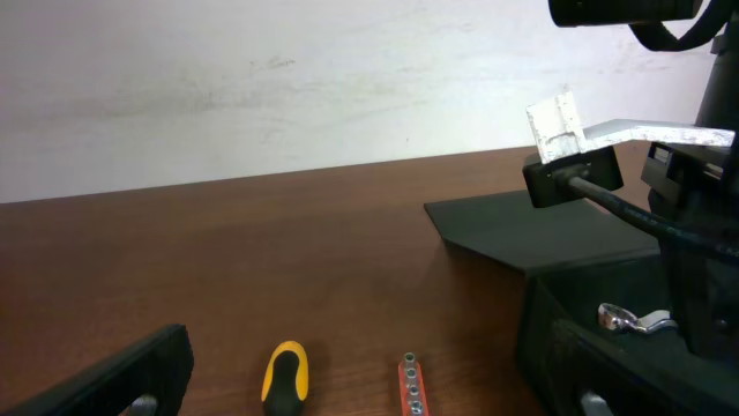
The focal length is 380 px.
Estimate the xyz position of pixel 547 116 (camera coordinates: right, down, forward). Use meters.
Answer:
(0.083, -0.044, 0.175)

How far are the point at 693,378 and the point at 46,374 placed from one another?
48.2 centimetres

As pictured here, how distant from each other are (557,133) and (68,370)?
38.9cm

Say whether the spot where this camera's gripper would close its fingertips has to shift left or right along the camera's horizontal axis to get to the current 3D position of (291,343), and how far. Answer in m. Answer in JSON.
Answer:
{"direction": "left", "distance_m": 0.057}

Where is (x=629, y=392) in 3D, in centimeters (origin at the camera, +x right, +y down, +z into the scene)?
(4.6, 3.2, 6.6)

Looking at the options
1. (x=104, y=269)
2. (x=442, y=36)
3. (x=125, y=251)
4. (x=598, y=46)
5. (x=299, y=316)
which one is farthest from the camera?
(x=598, y=46)

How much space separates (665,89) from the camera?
0.638m

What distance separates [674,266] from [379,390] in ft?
0.643

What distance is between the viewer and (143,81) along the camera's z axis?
51.7 cm

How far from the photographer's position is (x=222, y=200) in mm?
539

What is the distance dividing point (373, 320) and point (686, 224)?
0.232 metres

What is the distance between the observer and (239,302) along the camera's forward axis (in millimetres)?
356

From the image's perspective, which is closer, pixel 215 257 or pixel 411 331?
pixel 411 331

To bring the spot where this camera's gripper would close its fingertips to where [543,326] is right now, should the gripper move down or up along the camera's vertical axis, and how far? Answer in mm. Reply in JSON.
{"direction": "down", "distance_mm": 45}

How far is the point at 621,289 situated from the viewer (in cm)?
25.9

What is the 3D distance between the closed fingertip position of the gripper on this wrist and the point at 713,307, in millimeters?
175

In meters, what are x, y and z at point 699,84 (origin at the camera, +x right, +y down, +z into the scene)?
(0.570, -0.215, 0.643)

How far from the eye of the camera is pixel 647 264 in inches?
10.03

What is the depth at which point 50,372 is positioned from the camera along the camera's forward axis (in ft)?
0.974

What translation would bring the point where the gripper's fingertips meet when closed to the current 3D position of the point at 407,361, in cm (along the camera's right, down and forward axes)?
(2.7, 7.5, 17.1)

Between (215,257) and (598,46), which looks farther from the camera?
(598,46)

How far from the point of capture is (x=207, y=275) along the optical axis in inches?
15.48

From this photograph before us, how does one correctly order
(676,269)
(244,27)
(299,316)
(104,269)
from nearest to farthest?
(676,269) → (299,316) → (104,269) → (244,27)

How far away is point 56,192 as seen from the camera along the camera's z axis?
1.870 feet

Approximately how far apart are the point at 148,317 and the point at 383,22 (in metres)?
0.465

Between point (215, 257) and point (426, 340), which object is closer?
point (426, 340)
